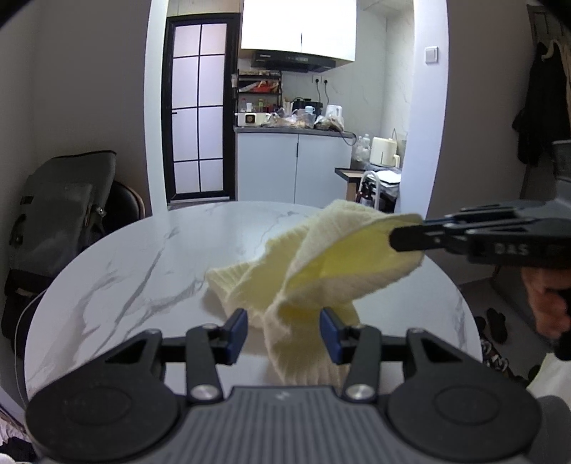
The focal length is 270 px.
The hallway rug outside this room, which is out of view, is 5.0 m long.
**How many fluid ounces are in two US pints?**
Two US pints equal 32 US fluid ounces.

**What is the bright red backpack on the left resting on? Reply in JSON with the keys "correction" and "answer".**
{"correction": "The backpack is black or dark grey, not bright red.", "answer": "It is resting on a chair."}

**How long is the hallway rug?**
5.0 m

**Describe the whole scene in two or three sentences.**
A round, pale marbled table fills the middle of the view, with a pale yellow cloth partly lifted by a black gripper on the right. Another black gripper is at the bottom edge, and part of a person's hand shows at the right. Behind the table are a dark backpack on a chair, a dark-framed door with frosted panes and a small kitchen area with white cabinets.

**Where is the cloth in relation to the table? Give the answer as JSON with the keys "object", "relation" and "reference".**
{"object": "cloth", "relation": "on, with one part lifted", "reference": "table"}

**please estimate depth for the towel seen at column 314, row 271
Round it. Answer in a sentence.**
The depth of the towel seen at column 314, row 271 is 20 cm.

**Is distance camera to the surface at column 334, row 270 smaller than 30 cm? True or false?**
True.

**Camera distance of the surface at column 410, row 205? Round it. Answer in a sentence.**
Relative to the camera, the surface at column 410, row 205 sits at a depth of 117 cm.

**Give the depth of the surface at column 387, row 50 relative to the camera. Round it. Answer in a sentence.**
The surface at column 387, row 50 sits 201 cm from the camera.

